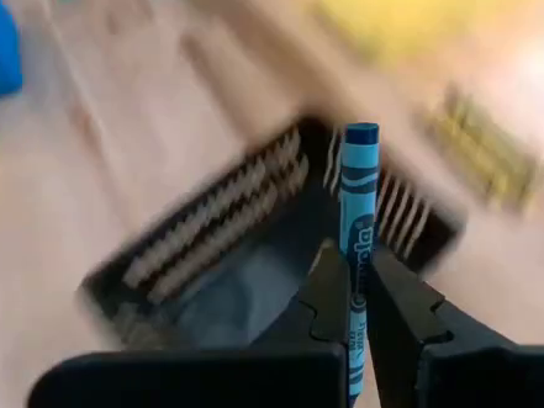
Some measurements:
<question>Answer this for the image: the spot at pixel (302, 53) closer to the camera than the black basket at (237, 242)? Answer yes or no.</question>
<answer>No</answer>
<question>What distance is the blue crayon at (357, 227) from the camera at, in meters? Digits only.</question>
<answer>0.094</answer>
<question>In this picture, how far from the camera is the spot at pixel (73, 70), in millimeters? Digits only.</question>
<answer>361</answer>
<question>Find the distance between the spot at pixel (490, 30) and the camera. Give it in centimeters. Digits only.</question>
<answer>30.8</answer>
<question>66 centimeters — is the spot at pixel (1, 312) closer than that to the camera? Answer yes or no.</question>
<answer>Yes</answer>
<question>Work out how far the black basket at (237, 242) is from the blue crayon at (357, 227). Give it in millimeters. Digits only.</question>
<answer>166</answer>
